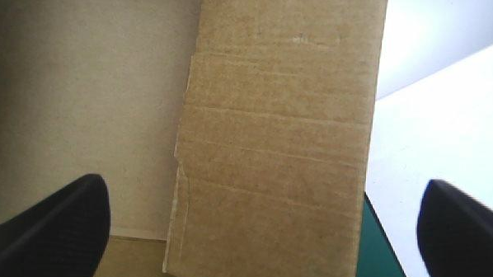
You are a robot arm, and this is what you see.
For alignment with the box near <97, 35>, how should the TCP move across and up or down in its own frame? Answer in a sentence.

To line the gripper up with the box near <97, 35>, it should move 10.8 centimetres left and 1.7 centimetres up.

Forward gap along the gripper's axis between gripper tips and the box near <97, 35>? Answer in a sentence.

For the fingertips to be even with the box near <97, 35>, the arm must advance 16.0 centimetres.

